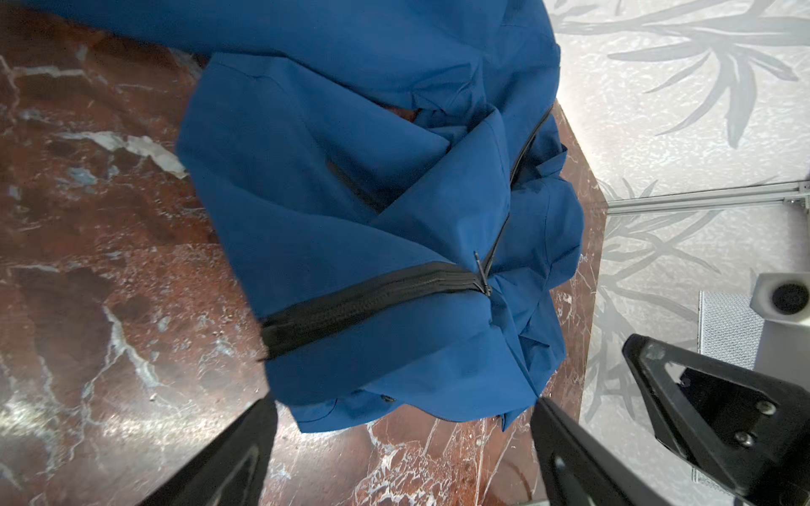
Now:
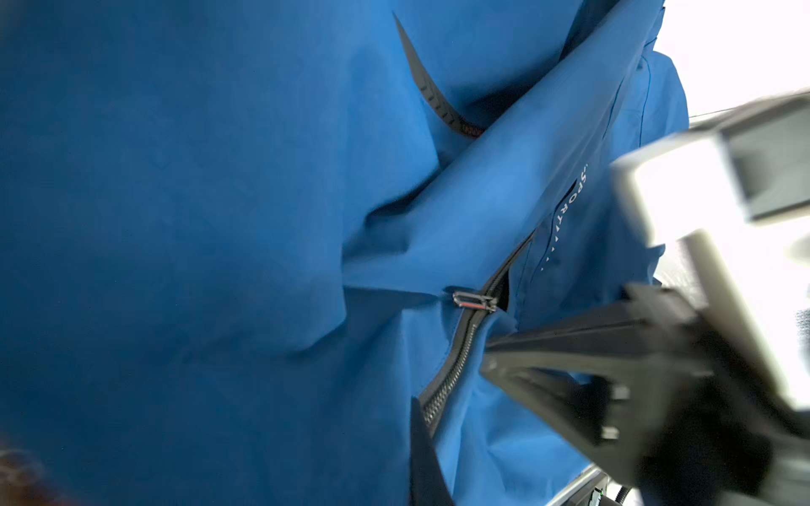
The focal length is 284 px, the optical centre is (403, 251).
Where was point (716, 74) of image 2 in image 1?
[648, 170]
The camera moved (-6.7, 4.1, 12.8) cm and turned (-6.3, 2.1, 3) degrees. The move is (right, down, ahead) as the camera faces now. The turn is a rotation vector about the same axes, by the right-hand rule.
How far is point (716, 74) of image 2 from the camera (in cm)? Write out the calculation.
In image 1: (648, 170)
Lens distortion: small, but non-square pixels can throw off triangulation
Estimated depth ≈ 59.2 cm
